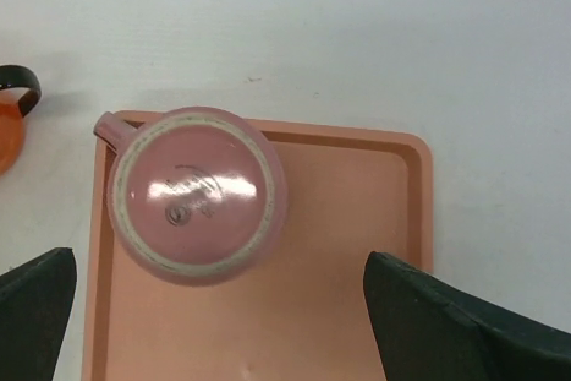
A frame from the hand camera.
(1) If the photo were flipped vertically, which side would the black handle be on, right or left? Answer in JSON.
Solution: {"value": "left"}
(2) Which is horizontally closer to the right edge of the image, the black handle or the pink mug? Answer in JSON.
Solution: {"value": "the pink mug"}
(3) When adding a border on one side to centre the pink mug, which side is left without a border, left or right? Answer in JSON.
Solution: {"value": "right"}
